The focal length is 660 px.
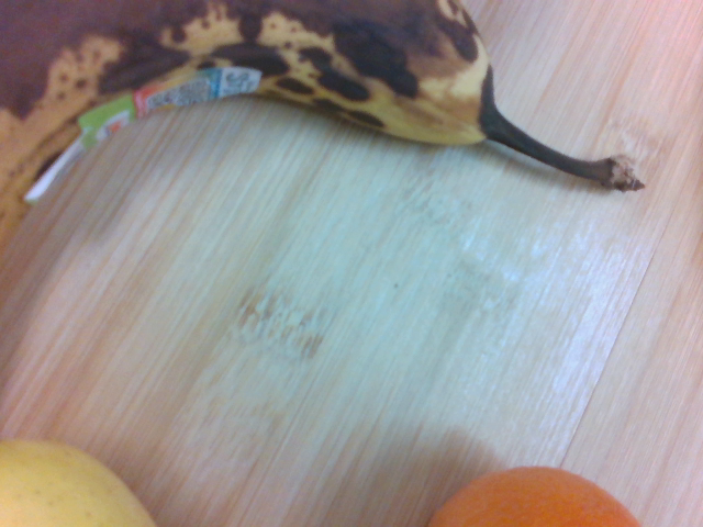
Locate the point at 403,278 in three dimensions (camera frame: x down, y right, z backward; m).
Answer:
(0.003, 0.013, -0.159)

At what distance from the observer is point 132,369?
0.449 feet

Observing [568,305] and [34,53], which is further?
[568,305]

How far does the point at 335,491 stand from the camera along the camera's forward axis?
0.493 feet

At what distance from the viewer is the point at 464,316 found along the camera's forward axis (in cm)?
16.4

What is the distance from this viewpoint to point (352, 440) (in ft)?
0.50

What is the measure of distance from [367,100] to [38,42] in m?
0.06

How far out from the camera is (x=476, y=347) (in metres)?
0.16

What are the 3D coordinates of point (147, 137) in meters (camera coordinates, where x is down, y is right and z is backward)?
(-0.027, -0.043, -0.140)

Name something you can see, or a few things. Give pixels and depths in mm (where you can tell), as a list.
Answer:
- browned banana (275, 54): 129 mm
- tangerine (535, 500)

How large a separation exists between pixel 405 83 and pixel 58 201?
0.243 feet

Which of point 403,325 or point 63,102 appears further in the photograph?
point 403,325

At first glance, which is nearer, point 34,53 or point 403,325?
point 34,53

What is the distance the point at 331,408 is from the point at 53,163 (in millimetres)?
77

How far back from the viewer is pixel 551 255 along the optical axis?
17.3 cm

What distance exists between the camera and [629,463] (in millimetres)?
177

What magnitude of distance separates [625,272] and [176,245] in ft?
0.39

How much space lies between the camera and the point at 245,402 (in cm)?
14.4
